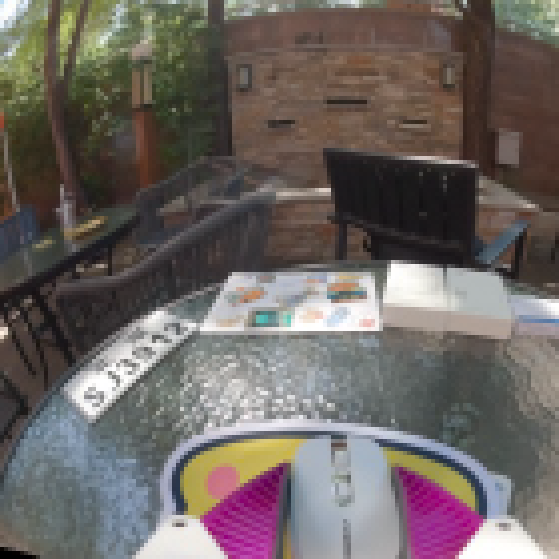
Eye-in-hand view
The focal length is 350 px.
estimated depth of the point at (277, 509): 102 millimeters
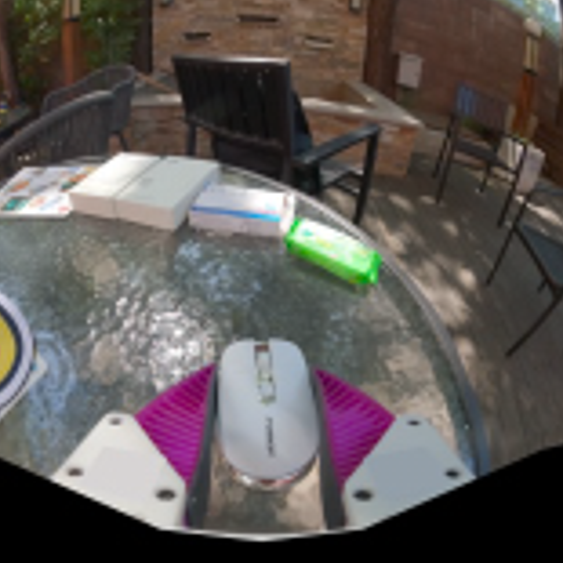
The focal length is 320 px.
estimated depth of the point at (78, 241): 283 millimeters
